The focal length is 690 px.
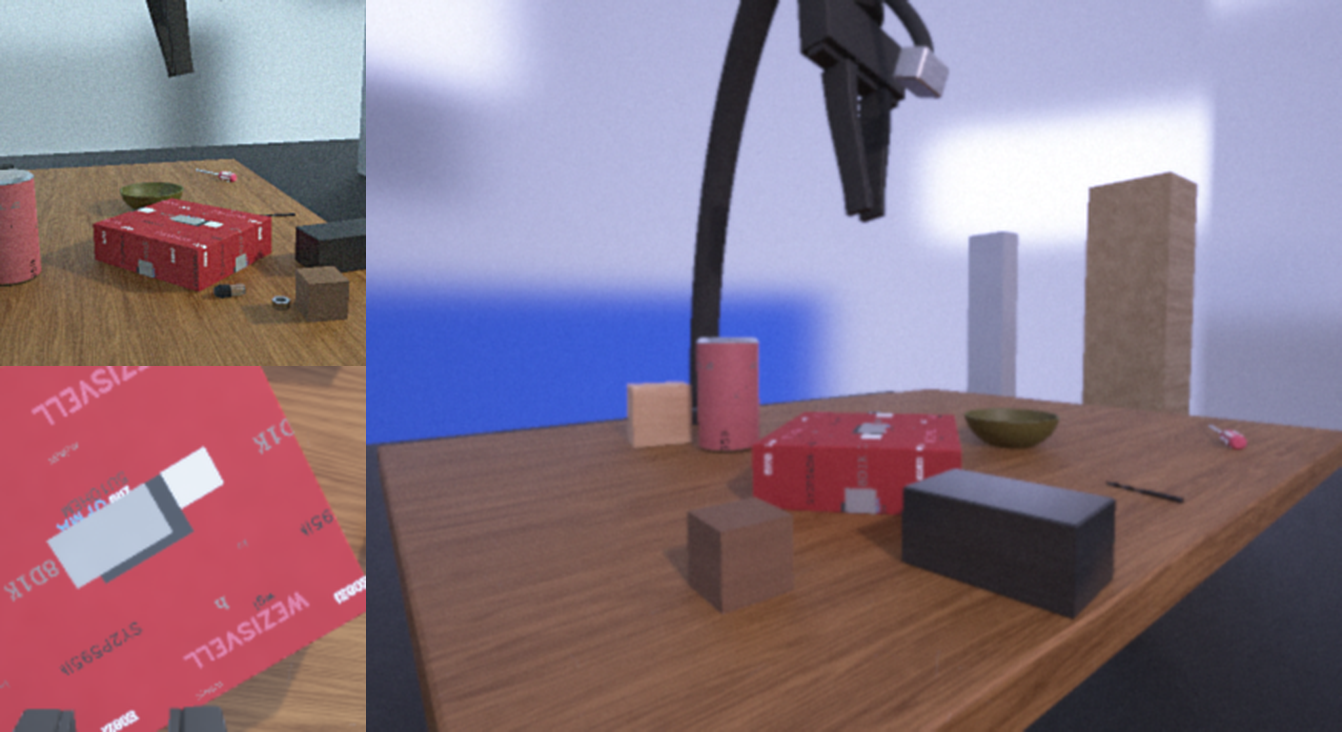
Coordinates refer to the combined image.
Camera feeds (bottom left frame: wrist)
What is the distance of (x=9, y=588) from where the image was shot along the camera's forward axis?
26.6 centimetres

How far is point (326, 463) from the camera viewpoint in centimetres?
31.9

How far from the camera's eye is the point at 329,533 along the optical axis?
27.4cm

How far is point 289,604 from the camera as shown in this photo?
0.912 feet

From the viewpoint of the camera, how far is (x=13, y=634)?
0.884 ft

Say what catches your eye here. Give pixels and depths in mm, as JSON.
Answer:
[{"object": "box", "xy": [104, 522], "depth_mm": 265}]

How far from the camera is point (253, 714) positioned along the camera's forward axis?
33.7cm
